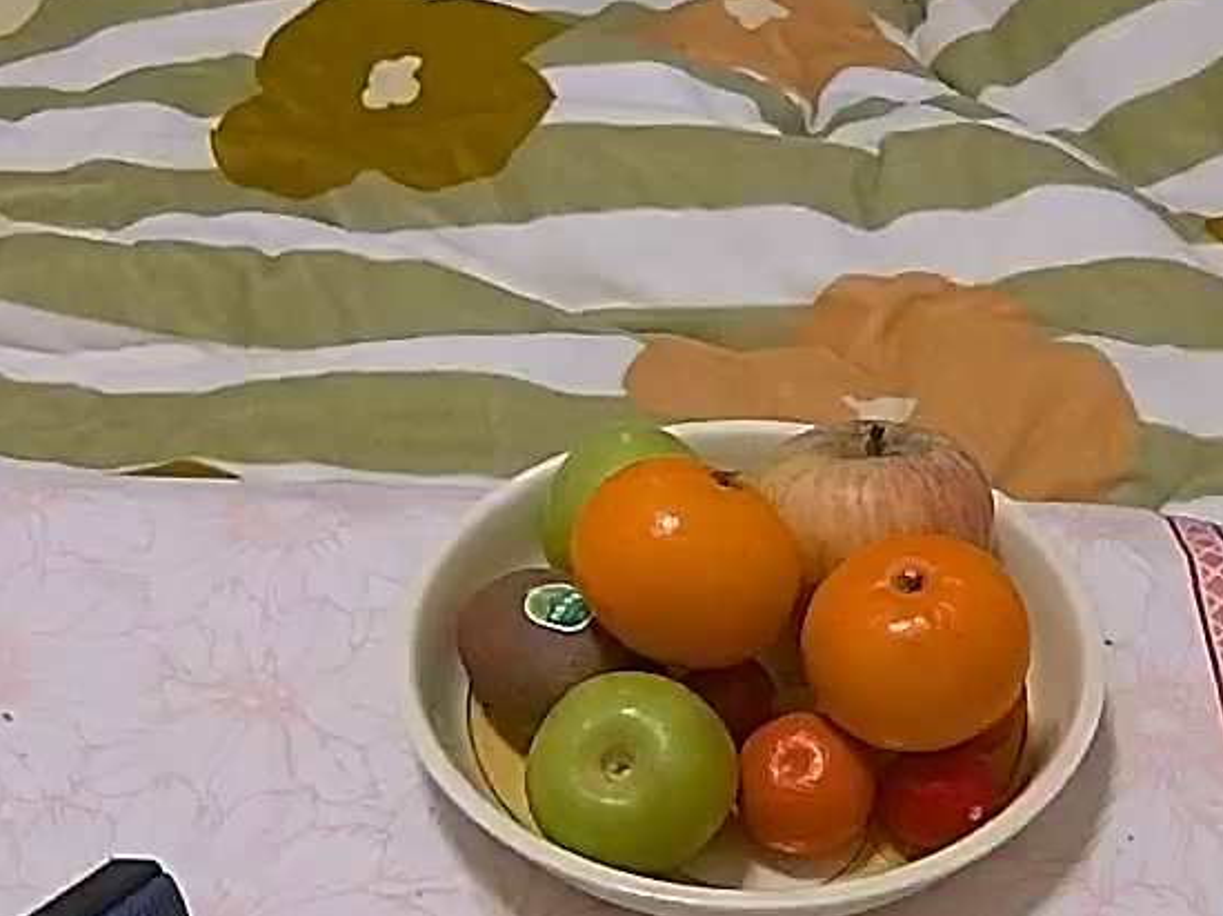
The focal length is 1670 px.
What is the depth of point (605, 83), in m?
1.10
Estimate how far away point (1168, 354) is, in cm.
92.9
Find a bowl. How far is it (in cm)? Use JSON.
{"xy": [728, 888], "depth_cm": 42.9}
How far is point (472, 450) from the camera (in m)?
0.88
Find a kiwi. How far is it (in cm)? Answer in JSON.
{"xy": [530, 636], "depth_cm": 45.2}
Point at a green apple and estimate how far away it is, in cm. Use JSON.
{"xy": [628, 779], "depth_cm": 40.2}
